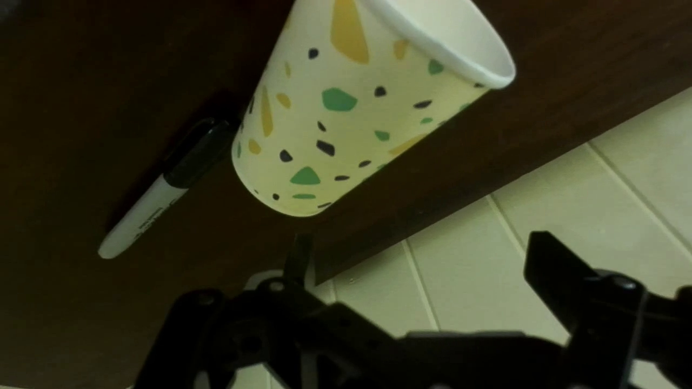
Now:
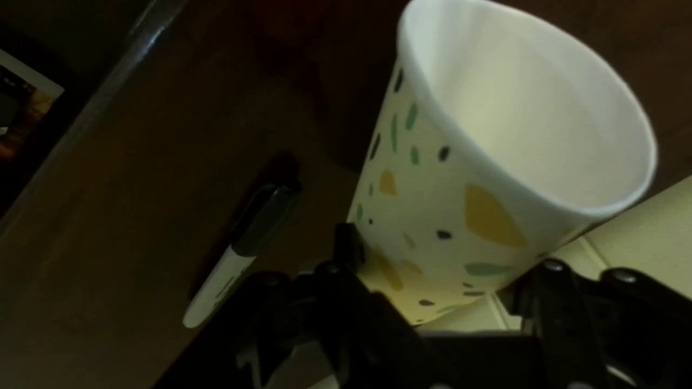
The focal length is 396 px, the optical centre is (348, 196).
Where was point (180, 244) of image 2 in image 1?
[106, 170]
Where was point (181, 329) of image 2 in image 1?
[96, 260]
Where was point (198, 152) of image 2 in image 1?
[135, 73]
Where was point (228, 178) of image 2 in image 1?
[165, 106]
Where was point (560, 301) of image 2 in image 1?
on the gripper
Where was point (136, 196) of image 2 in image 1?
[61, 112]
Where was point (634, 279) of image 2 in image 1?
on the gripper
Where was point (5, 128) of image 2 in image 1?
out of view
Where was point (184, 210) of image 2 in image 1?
[113, 134]
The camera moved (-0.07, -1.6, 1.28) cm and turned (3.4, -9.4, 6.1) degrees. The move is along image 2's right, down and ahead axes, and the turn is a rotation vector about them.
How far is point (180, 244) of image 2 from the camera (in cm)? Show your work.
In image 1: (106, 170)
Lens distortion: small
Without the rotation = (106, 170) rotated by (-3.4, 9.4, -6.1) degrees = (188, 215)
Shift in y = 215 - 244 = -29 px
Pixels from centre = 215 - 196 = 19 px
Depth = (focal length * move down - pixels from centre * move ahead) / shift = (396 * (-1.6) - 19 * 1.28) / (-29) = (-633.6 - 24.32) / (-29) = -657.92 / (-29) = 22.7 cm
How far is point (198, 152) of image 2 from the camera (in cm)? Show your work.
In image 1: (135, 73)
Lens distortion: small
Without the rotation = (135, 73) rotated by (-3.4, 9.4, -6.1) degrees = (205, 124)
Shift in y = 124 - 152 = -28 px
Pixels from centre = 124 - 196 = -72 px
Depth = (focal length * move down - pixels from centre * move ahead) / shift = (396 * (-1.6) - (-72) * 1.28) / (-28) = (-633.6 - (-92.16)) / (-28) = -541.44 / (-28) = 19.3 cm
